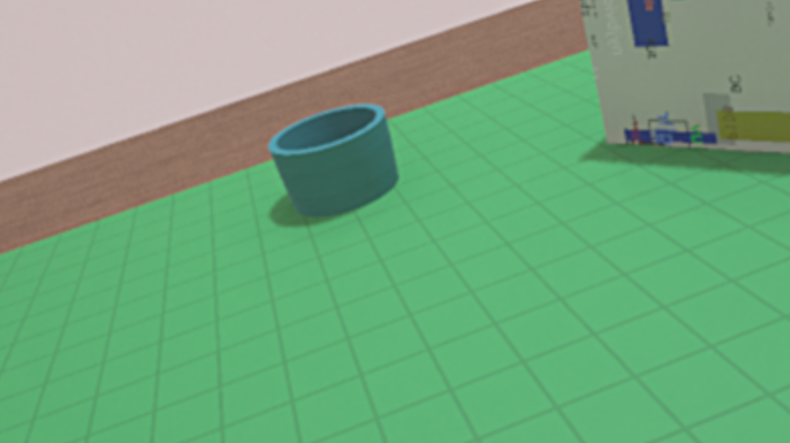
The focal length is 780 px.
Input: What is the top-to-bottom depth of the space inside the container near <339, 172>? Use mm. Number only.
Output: 23
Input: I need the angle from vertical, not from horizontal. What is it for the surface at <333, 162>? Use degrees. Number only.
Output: 2
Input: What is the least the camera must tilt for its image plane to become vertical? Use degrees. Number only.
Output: 25
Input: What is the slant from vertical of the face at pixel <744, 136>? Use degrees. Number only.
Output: 0
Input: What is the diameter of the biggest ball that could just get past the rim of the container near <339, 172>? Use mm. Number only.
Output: 38
